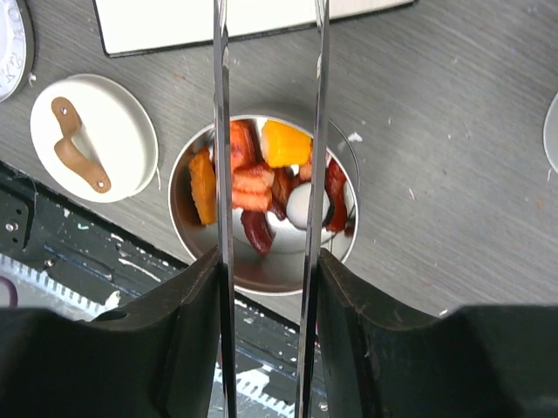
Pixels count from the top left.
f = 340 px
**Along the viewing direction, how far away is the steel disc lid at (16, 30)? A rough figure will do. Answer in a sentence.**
I'd estimate 0.27 meters.

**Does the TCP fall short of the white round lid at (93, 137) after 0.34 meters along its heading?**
No.

